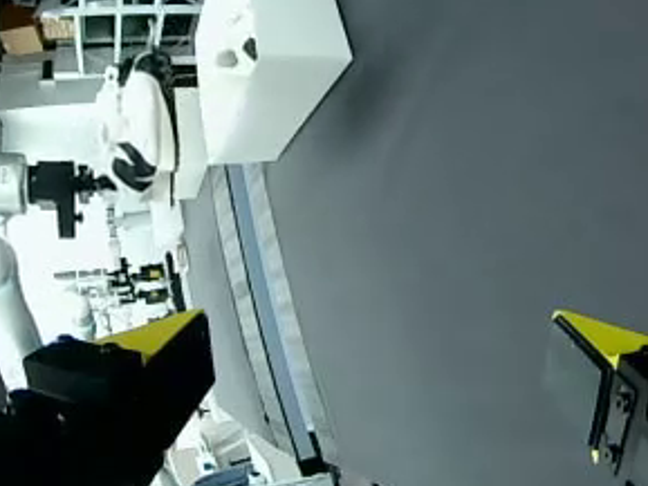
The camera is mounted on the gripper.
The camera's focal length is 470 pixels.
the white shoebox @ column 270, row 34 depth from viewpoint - 57.2 centimeters
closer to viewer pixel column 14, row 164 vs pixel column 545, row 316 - Pixel column 545, row 316
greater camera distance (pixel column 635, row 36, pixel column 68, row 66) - Pixel column 68, row 66
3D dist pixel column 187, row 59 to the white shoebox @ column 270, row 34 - 380.5 centimeters
